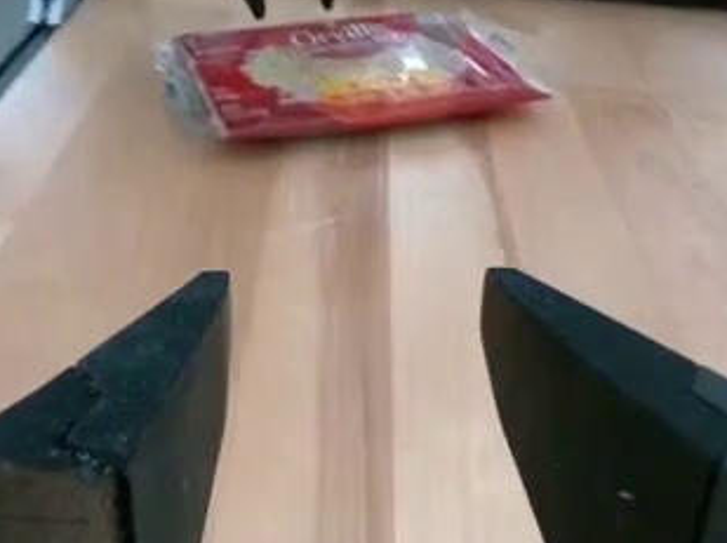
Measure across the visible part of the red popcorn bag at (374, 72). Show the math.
True size ~ 16.8 cm
Opposite edges: (171, 92), (508, 59)
Apparent size = sqrt((508 - 171)**2 + (92 - 59)**2) = 339 px
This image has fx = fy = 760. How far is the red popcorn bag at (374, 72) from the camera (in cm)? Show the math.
Distance from the camera = focal length * true size / apparent size = 760 * 16.8 / 339 = 37.7 cm
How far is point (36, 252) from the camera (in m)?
0.266
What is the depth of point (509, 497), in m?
0.196
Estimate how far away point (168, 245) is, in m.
0.272
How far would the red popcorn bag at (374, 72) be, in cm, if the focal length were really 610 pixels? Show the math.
Distance from the camera = focal length * true size / apparent size = 610 * 16.8 / 339 = 30.2 cm
